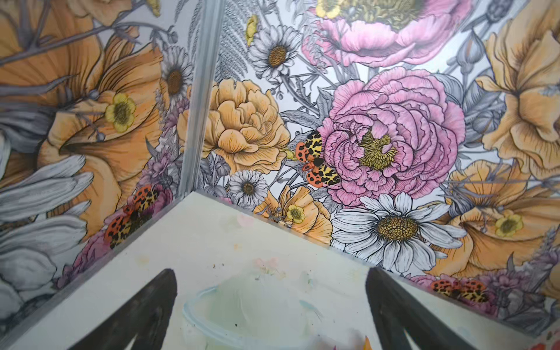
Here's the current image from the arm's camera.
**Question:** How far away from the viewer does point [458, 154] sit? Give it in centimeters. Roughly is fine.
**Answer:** 47 cm

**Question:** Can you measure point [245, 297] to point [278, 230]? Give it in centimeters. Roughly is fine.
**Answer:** 22 cm

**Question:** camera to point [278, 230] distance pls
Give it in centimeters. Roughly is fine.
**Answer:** 57 cm

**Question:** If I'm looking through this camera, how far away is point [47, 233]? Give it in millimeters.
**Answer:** 284 mm

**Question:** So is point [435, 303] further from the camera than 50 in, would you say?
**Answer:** No

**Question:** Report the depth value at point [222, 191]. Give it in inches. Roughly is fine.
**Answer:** 26 in

